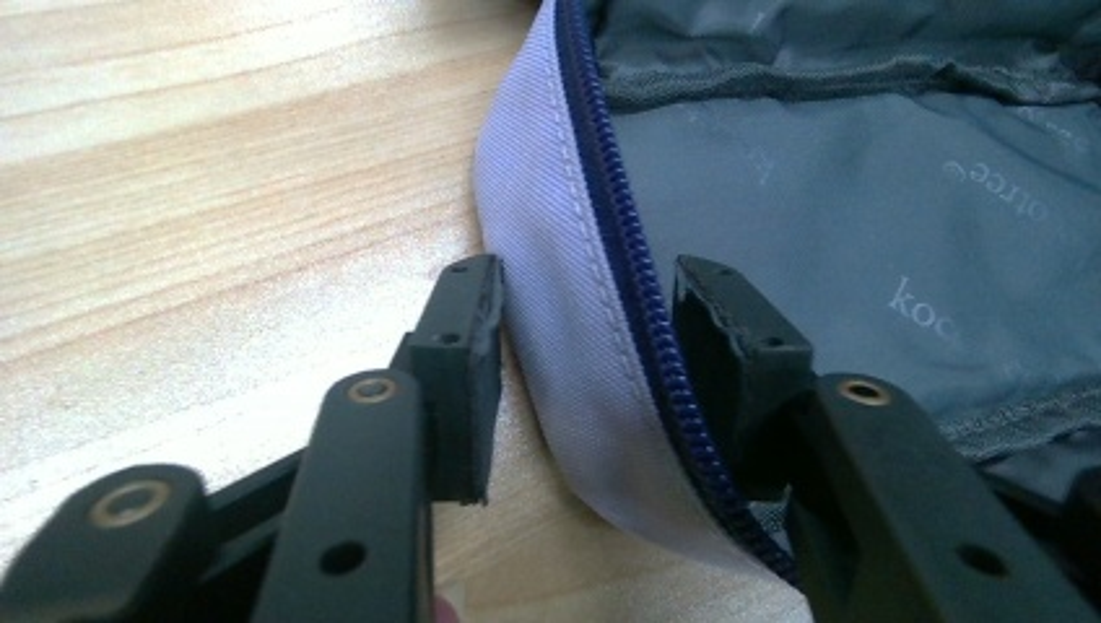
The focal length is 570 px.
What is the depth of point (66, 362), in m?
0.093
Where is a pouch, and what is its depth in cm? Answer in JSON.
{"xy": [842, 146], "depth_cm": 14.0}
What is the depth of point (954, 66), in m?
0.156
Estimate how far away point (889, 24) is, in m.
0.147
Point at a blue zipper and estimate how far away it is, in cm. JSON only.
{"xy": [601, 162], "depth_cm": 7.0}
